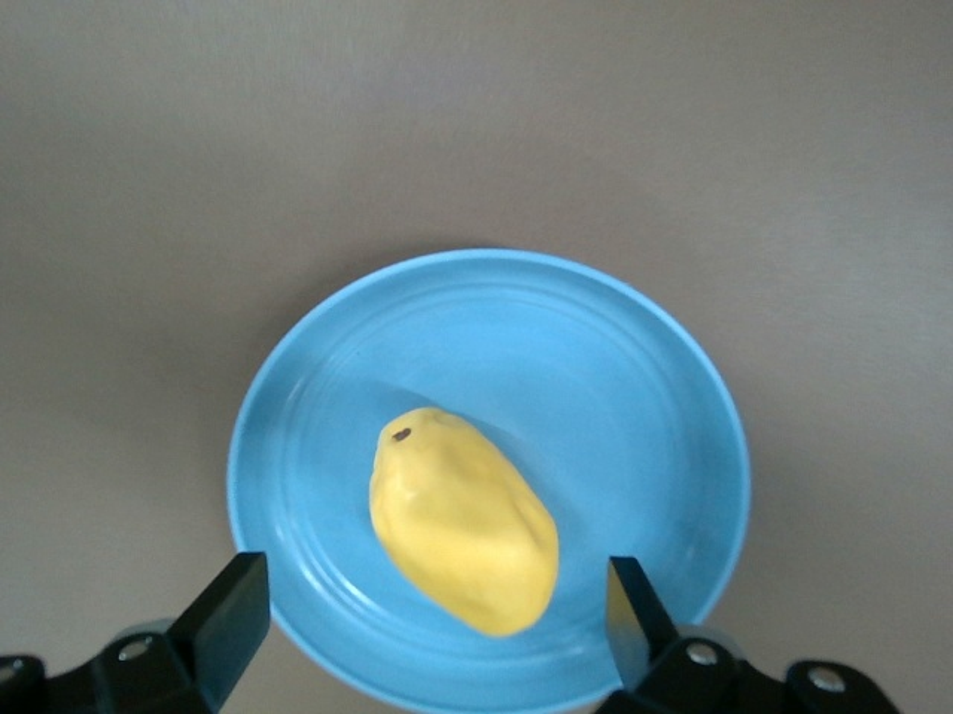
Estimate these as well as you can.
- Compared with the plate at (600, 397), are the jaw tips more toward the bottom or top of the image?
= bottom
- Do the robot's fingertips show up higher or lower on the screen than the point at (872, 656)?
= higher
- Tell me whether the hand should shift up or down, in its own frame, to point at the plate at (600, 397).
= up
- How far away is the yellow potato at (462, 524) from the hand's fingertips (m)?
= 0.020
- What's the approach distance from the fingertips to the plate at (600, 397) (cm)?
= 6.4
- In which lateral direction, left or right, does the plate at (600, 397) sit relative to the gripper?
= right
